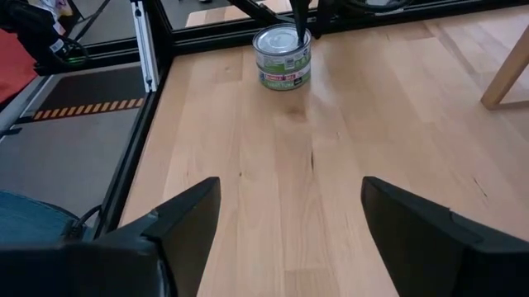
> How distant is the tin near (283, 58) from the gripper fingertips? In inches, please.
12.2
